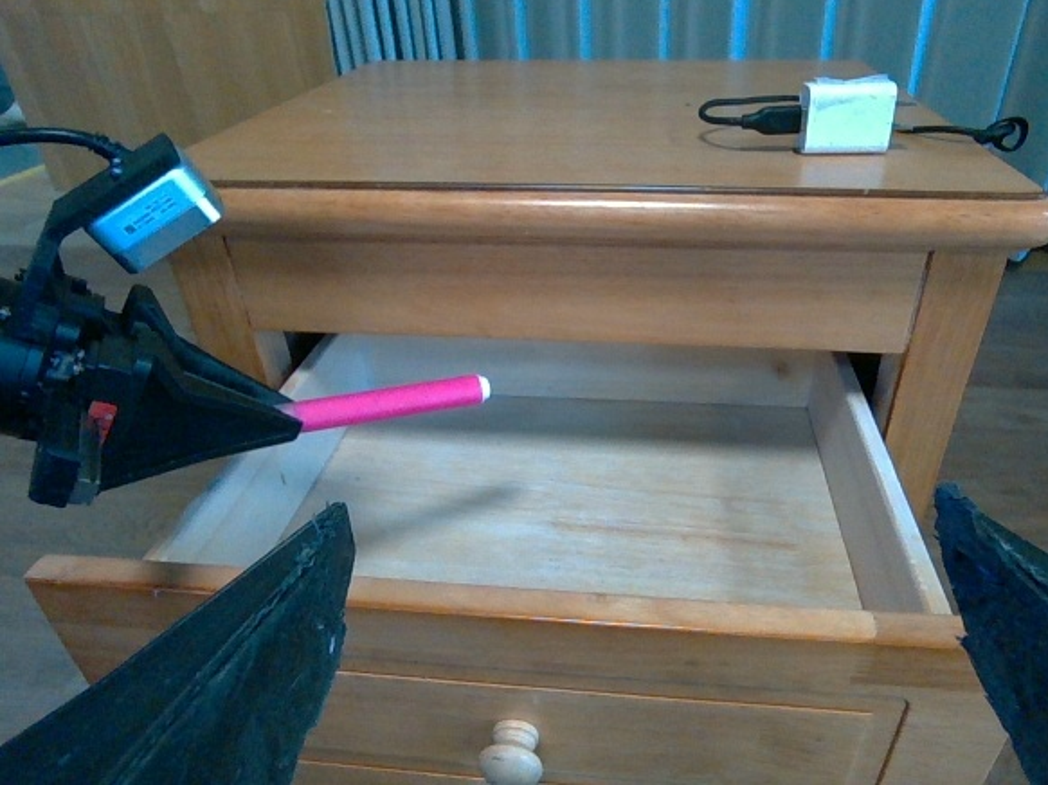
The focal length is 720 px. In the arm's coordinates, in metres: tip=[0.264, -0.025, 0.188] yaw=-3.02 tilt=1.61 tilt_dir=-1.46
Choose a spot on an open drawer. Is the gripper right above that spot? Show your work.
Open drawer: at (596, 515)
Going straight down, the gripper lands: below the picture
Offset right in the picture ≈ -0.003 m
Offset up in the picture ≈ 0.269 m
Picture right, in the arm's axes = (cos(yaw), sin(yaw)) = (cos(-3.02), sin(-3.02)) = (-0.993, -0.121)
Picture up, in the arm's axes = (-sin(yaw), cos(yaw)) = (0.121, -0.993)
Move = offset right * picture right + offset up * picture up = -0.003 * (-0.993, -0.121) + 0.269 * (0.121, -0.993) = (0.036, -0.267) m
New position = tip + move = (0.264, -0.025) + (0.036, -0.267) = (0.300, -0.292) m
Length of the move = sqrt(0.036^2 + (-0.267)^2) = 0.269 m
Lined up (within 0.02 m)? 0.269 >= 0.02, so no
